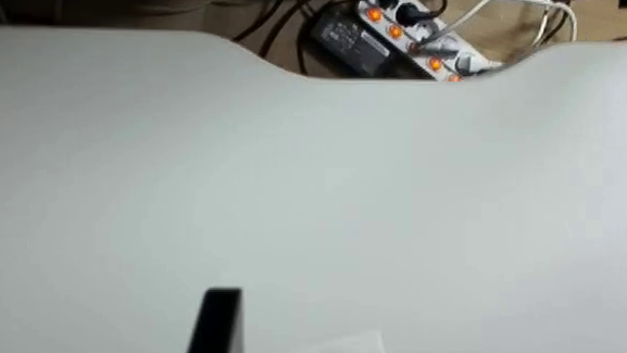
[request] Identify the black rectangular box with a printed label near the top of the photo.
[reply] It looks like a power adapter.
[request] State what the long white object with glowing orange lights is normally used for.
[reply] Powering several electrical devices
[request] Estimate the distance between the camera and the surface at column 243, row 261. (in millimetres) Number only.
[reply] 571
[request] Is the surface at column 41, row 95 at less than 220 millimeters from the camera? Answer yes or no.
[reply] no
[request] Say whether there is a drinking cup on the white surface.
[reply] No, there is no drinking cup on the white surface.
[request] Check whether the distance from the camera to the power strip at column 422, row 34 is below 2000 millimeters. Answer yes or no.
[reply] yes
